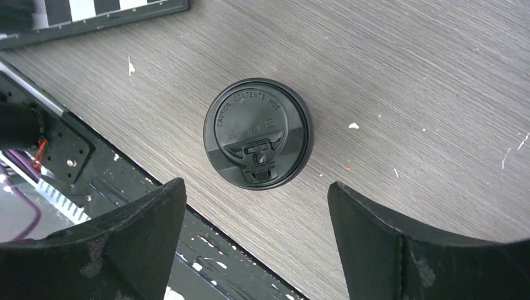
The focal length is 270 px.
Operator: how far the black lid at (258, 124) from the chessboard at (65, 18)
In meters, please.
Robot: 0.309m
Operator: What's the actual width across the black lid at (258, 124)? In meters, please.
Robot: 0.085m
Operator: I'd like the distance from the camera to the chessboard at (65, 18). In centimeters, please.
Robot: 33.0cm
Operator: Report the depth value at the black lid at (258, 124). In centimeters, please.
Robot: 20.2cm
